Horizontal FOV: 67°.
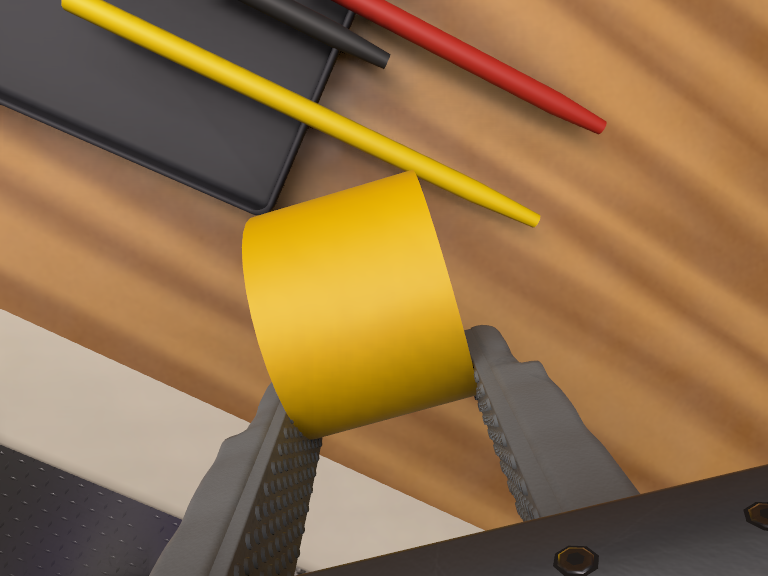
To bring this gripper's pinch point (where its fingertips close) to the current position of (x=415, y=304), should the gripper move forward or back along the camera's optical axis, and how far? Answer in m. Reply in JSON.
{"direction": "back", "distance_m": 0.040}

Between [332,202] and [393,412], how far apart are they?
0.061 metres

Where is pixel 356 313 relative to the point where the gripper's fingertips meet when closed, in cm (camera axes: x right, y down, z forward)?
(-0.9, -2.4, -4.0)

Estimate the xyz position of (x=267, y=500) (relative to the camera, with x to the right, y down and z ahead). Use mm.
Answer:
(-24, 44, 122)

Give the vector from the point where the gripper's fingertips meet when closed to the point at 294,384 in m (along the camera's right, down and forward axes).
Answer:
(-0.025, -0.006, -0.036)

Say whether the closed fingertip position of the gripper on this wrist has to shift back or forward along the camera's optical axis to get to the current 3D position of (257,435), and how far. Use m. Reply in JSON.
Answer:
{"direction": "back", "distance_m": 0.042}

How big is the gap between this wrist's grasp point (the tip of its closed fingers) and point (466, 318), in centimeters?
18.6

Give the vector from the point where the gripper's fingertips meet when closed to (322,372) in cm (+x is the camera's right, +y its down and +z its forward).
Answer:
(-1.7, -0.9, -3.6)

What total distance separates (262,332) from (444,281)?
0.047m

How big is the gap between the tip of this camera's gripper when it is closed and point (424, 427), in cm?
20.1

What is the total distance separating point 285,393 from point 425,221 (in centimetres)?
5.6

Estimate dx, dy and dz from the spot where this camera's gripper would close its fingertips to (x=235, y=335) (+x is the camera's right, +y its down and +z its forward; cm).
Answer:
(-9.1, -0.2, 16.6)

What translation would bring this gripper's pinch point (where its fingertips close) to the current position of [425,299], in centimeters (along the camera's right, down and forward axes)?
(0.8, -2.8, -4.1)

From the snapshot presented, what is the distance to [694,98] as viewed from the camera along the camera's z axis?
349 millimetres

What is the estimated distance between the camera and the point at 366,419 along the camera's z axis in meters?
0.162

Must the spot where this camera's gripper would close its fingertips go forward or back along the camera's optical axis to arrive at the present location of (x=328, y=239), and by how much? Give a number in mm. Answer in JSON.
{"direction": "back", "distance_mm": 34}

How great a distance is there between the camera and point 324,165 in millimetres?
334

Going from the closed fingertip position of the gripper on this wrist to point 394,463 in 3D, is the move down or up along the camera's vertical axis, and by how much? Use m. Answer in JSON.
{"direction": "down", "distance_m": 0.083}

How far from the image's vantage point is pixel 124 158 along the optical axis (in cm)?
29.5

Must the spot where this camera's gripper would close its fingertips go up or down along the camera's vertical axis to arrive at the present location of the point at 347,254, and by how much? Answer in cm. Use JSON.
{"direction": "up", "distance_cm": 3.9}
